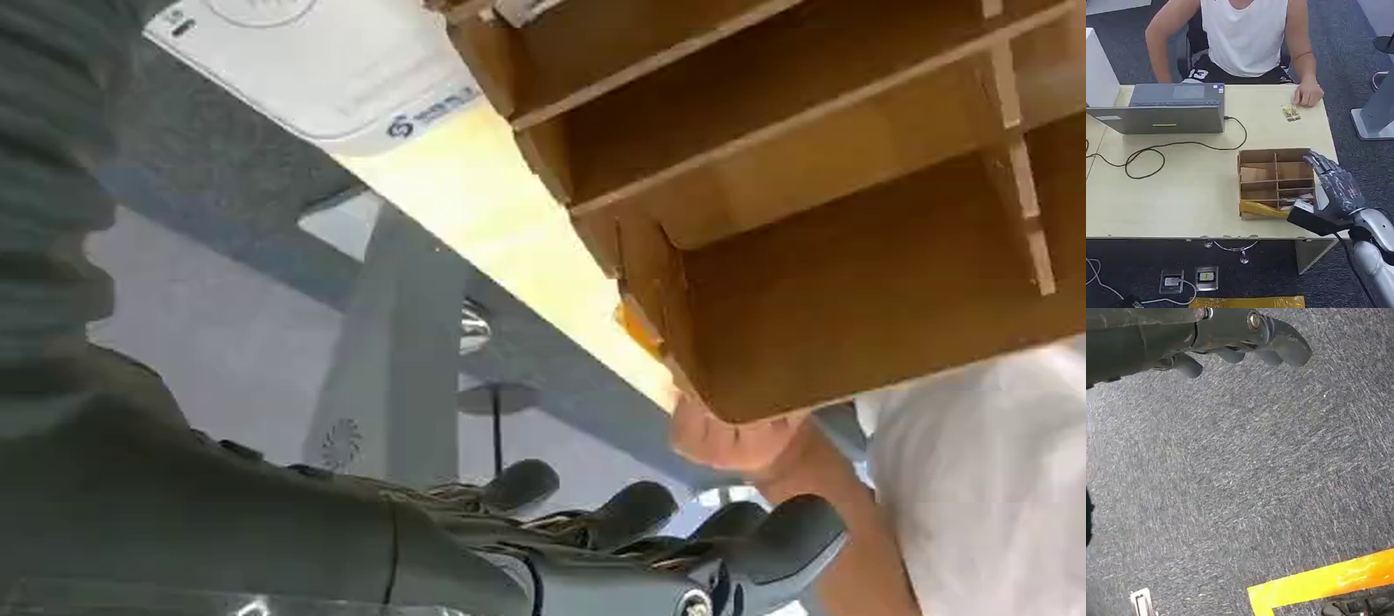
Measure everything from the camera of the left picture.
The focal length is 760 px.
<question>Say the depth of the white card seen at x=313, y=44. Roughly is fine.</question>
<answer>0.23 metres, roughly.</answer>
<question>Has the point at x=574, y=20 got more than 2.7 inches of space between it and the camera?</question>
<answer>Yes</answer>
